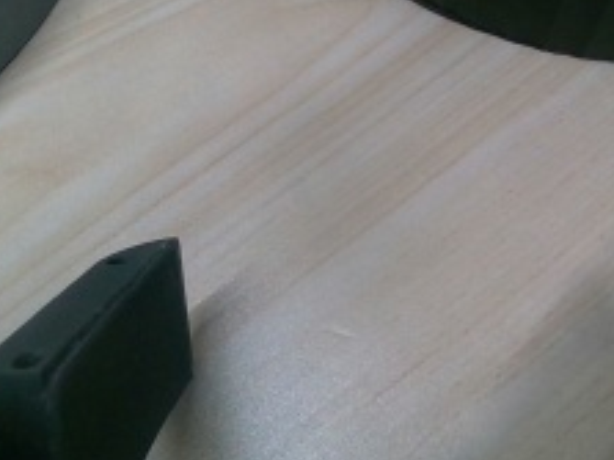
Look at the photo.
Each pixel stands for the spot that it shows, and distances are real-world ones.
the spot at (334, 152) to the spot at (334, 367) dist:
0.04 m
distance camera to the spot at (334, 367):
0.10 m
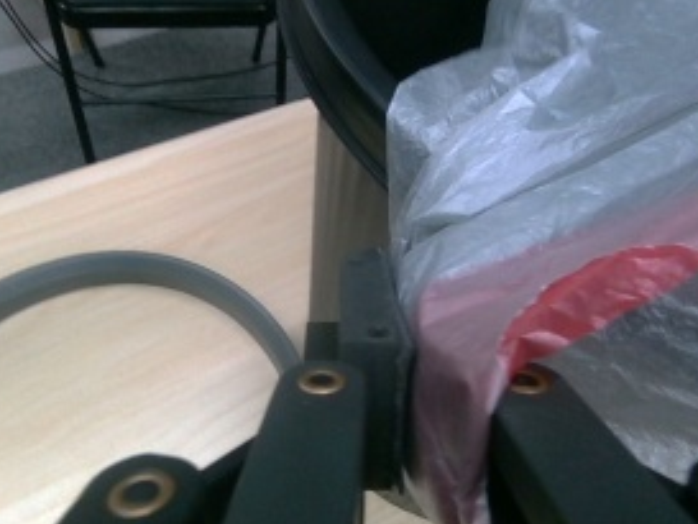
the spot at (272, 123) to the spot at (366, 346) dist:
0.44 m
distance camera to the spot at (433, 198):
0.09 m
